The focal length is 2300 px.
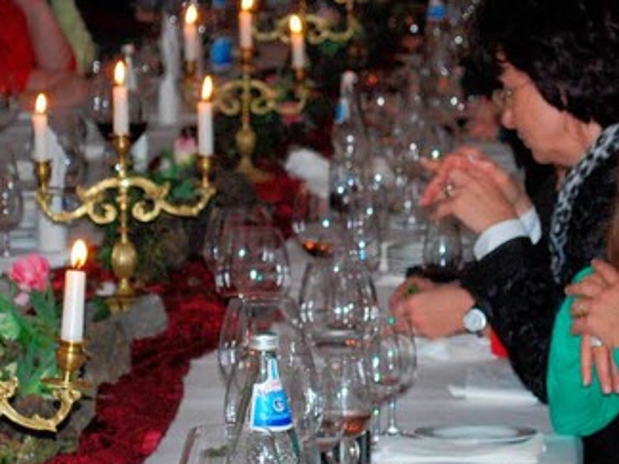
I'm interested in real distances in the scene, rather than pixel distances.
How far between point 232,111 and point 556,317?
2011mm

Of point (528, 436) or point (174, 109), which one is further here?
point (174, 109)

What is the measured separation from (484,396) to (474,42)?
752 millimetres

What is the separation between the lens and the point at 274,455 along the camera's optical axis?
202 centimetres

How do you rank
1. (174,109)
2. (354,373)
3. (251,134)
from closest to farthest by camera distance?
(354,373)
(251,134)
(174,109)

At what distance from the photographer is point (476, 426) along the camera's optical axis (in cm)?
298

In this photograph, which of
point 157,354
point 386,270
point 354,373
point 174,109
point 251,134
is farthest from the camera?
point 174,109

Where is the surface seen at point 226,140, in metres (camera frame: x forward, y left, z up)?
(5.02, 0.18, 0.20)

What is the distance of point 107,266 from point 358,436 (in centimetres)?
115

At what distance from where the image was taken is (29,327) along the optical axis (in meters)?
2.71

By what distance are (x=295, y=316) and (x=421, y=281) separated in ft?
2.76

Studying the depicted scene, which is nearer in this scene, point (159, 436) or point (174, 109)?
point (159, 436)

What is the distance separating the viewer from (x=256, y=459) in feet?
6.63

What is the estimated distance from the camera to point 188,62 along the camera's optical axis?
575 cm

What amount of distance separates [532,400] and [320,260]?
365 mm

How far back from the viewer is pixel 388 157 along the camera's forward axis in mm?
4620

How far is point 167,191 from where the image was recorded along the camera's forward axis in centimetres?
381

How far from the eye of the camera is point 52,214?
3.70m

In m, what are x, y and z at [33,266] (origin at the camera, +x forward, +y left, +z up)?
(3.29, 0.40, -0.05)

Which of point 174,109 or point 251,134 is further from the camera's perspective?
point 174,109

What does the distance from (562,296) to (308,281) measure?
456 mm

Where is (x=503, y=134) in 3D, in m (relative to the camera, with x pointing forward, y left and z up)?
(5.65, -0.47, 0.24)

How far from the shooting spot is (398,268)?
4.11 meters
